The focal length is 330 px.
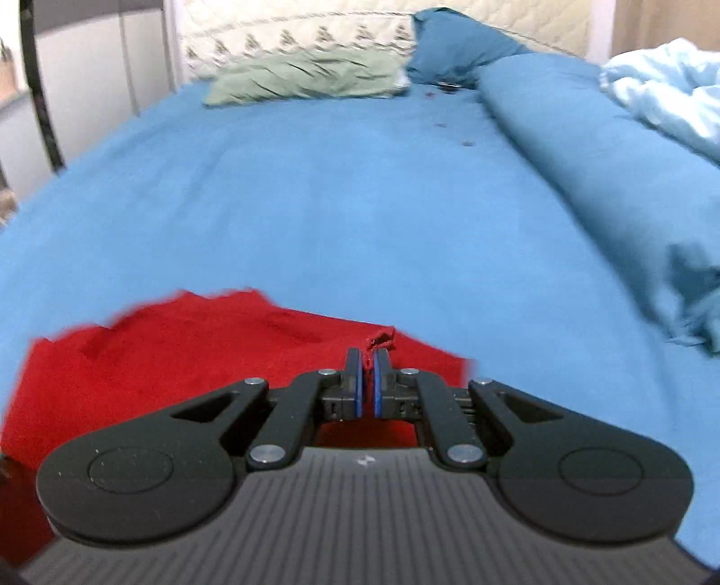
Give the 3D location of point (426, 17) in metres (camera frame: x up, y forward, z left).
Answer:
(1.078, 0.994, -0.233)

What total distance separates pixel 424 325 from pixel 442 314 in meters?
0.023

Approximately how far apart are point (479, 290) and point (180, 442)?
31.1 centimetres

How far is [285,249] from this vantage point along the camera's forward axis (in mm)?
367

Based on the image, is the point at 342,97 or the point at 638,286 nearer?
the point at 638,286

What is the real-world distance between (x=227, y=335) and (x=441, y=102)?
92.9cm

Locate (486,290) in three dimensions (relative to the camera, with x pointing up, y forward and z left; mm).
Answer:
(0, 327, -120)

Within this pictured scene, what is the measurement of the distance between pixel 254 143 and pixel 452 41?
0.894 meters

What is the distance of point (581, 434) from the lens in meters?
0.058

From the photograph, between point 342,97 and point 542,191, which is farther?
point 342,97

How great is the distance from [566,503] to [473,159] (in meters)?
0.650

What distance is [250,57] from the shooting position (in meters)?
1.081

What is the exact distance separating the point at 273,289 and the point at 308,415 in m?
0.257

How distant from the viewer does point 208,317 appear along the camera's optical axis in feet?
0.919

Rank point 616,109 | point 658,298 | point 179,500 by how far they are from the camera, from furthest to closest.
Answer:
point 616,109 → point 658,298 → point 179,500

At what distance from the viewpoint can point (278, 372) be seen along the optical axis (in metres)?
0.219

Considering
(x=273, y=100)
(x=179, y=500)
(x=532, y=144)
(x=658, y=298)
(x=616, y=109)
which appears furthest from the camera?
(x=273, y=100)

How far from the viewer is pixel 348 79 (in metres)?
0.893

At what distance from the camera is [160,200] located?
0.460 meters

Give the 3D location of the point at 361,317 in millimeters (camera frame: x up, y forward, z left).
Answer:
(-23, 297, 5)

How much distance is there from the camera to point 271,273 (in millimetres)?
336

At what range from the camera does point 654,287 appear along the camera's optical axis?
0.278 metres

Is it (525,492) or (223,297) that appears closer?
(525,492)
